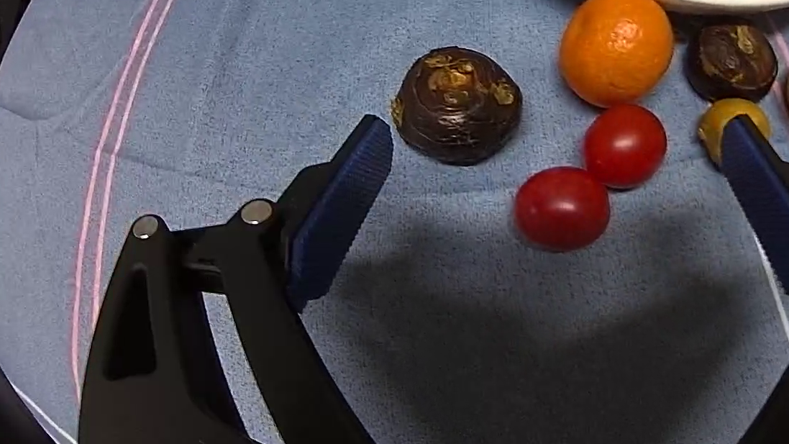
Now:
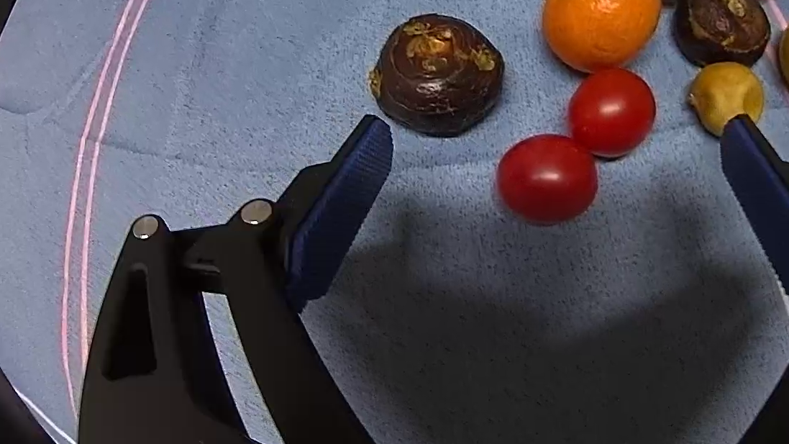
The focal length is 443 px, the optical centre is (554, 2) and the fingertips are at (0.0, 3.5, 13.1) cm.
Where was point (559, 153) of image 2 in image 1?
[574, 184]
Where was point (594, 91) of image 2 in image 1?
[608, 125]
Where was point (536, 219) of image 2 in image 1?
[550, 246]
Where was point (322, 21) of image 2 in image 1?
[342, 48]
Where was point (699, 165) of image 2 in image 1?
[706, 197]
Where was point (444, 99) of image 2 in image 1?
[465, 131]
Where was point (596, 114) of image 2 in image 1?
[610, 148]
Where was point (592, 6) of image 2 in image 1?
[608, 45]
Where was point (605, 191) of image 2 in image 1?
[617, 220]
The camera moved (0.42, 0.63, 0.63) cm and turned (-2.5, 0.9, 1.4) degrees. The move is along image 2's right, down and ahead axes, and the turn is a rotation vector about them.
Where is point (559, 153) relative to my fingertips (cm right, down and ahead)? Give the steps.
Same point in image 1: (574, 184)
Lens distortion: too large to triangulate
Depth ~ 12.3 cm
Right of the camera ~ 0.1 cm
Down from the camera ~ 4.4 cm
Offset = (right, down, depth) - fingertips = (0.1, 4.4, 12.3) - (0.0, 3.5, 13.1) = (0.1, 0.9, -0.8) cm
Between the fingers? yes
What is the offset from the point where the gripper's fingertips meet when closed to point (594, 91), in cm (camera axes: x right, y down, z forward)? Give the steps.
Same point in image 1: (608, 125)
Lens distortion: too large to triangulate
Depth ~ 13.5 cm
Right of the camera = (x - centre x) * depth / focal length = (594 - 554) * 13.5 / 443 = 1.2 cm
Down from the camera = (y - centre y) * depth / focal length = (91 - 2) * 13.5 / 443 = 2.7 cm
Offset = (right, down, depth) - fingertips = (1.2, 2.7, 13.5) - (0.0, 3.5, 13.1) = (1.2, -0.8, 0.4) cm
Between the fingers? maybe
